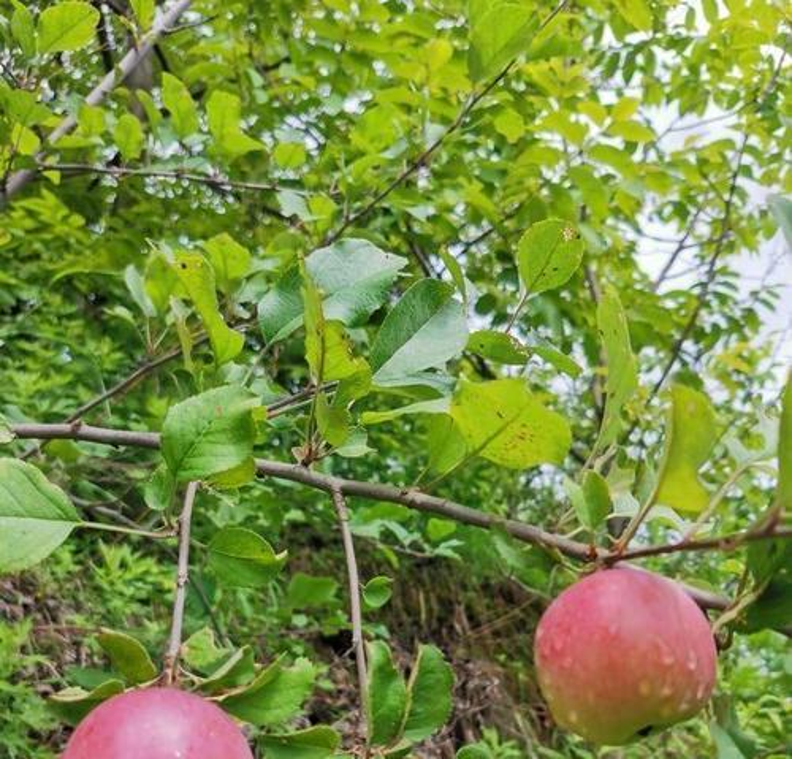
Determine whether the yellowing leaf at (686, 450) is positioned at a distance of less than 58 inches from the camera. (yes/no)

Yes.

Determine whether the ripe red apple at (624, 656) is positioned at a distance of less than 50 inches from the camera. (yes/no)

Yes.

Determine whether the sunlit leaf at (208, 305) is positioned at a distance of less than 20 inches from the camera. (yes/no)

No.

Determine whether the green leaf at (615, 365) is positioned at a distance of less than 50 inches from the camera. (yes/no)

Yes.

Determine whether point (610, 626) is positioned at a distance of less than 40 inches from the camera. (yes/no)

Yes.

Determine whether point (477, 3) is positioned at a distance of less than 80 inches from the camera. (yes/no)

Yes.

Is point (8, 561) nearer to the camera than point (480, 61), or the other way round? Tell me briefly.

Point (8, 561), it seems.

